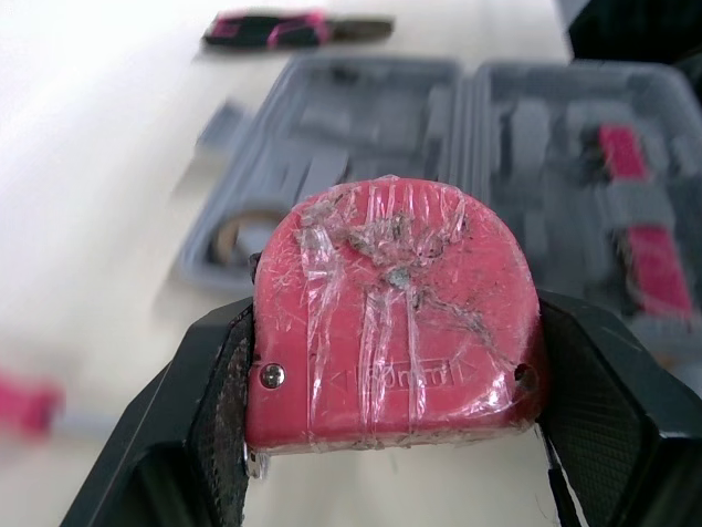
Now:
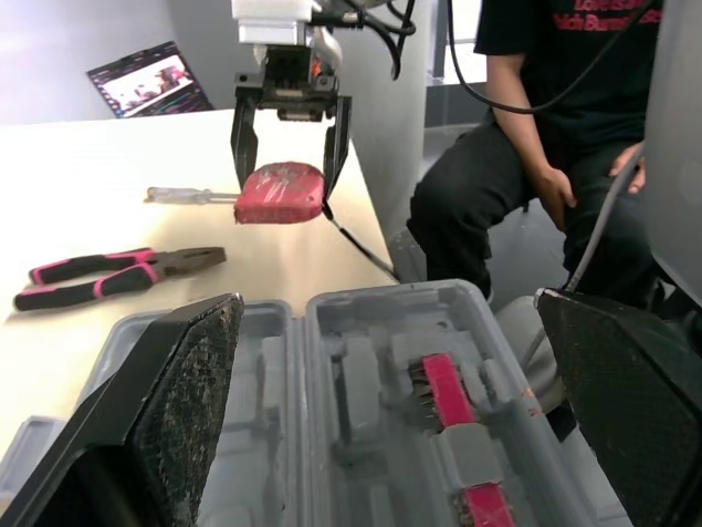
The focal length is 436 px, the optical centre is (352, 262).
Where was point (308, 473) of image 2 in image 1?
[468, 188]
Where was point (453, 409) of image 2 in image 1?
[628, 169]
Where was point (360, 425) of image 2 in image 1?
[523, 168]
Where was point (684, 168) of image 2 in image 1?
out of view
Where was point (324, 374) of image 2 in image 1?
[490, 125]
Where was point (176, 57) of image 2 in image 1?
out of view
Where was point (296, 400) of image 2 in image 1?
[461, 136]
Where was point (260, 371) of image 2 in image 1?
[425, 114]
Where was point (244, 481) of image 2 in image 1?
hidden
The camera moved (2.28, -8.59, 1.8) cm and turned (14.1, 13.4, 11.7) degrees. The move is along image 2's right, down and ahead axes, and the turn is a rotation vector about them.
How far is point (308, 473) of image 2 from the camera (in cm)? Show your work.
Match in image 1: (468, 188)
Lens distortion: small
With the camera's turn undone = (468, 188) rotated by (-14.1, -13.4, -11.7) degrees = (357, 286)
Disparity in y = 286 − 473 = -187 px
Pixels from centre = 286 − 262 = 24 px
Depth = (focal length × move down − pixels from centre × move ahead) ÷ disparity = (436 × (-8.59) − 24 × 1.8) ÷ (-187) = (-3745.24 − 43.2) ÷ (-187) = -3788.44 ÷ (-187) = 20.3 cm
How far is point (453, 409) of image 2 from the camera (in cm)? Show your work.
Match in image 1: (628, 169)
Lens distortion: small
With the camera's turn undone = (628, 169) rotated by (-14.1, -13.4, -11.7) degrees = (485, 244)
Disparity in y = 244 − 409 = -165 px
Pixels from centre = 244 − 262 = -18 px
Depth = (focal length × move down − pixels from centre × move ahead) ÷ disparity = (436 × (-8.59) − (-18) × 1.8) ÷ (-165) = (-3745.24 − (-32.4)) ÷ (-165) = -3712.84 ÷ (-165) = 22.5 cm
